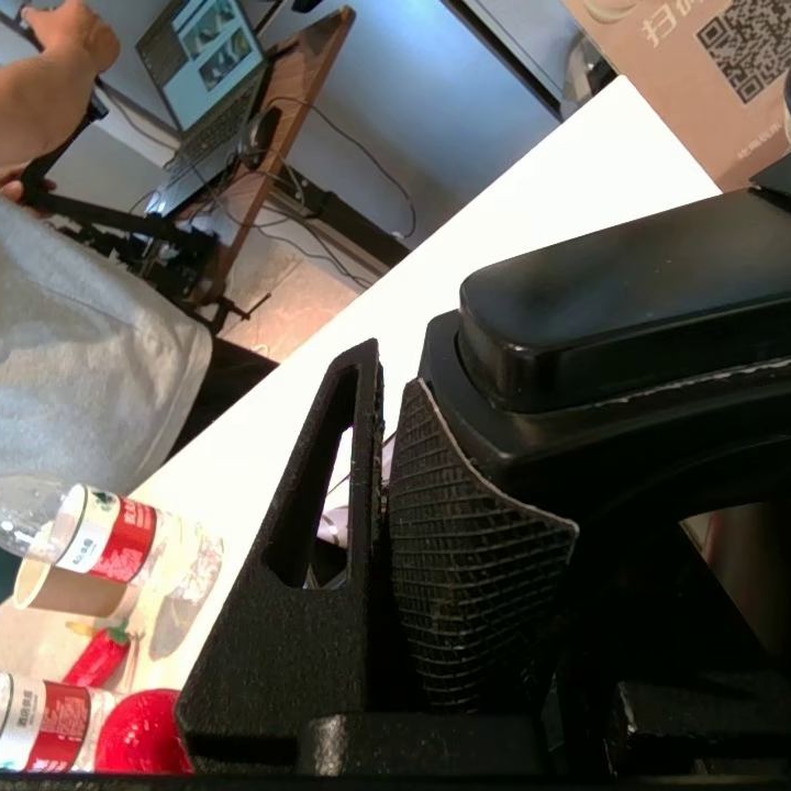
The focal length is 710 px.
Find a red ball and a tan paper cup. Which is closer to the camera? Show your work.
Red ball: pixel (138, 739), depth ≈ 44.8 cm
Tan paper cup: pixel (55, 589), depth ≈ 62.3 cm
Compare the depths: 44.8 < 62.3
Closer: red ball
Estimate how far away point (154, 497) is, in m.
0.740
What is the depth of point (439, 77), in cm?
162.0
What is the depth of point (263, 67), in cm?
122.0
